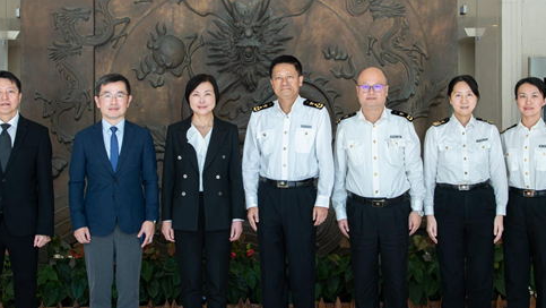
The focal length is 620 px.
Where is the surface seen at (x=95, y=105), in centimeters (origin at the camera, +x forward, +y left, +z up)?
(468, 134, 36)

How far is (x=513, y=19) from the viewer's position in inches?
261

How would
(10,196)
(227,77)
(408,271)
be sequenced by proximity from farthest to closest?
(227,77), (408,271), (10,196)

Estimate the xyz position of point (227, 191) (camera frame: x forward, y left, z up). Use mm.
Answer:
(3338, 244, -205)

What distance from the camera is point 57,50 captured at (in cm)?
469

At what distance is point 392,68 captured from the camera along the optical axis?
490 centimetres

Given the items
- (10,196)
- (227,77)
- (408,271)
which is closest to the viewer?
(10,196)

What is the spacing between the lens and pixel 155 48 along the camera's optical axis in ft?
15.7

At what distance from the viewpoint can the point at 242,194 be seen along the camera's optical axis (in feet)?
11.0

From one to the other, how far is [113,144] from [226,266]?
35.4 inches

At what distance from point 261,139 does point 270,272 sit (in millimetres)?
715

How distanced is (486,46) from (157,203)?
5.02 m

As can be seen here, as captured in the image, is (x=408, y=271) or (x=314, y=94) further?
(x=314, y=94)

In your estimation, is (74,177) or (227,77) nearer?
(74,177)

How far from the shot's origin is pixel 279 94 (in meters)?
3.34

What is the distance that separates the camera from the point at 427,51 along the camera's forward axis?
4939 mm

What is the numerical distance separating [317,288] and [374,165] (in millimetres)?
1156

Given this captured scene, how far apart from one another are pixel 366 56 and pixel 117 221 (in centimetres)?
251

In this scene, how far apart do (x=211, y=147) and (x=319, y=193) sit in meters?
0.62

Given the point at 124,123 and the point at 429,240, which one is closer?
the point at 124,123

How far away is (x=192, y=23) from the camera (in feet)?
15.9

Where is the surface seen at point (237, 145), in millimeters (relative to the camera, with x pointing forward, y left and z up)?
(3370, 191, 46)

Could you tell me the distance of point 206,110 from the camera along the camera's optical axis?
331cm
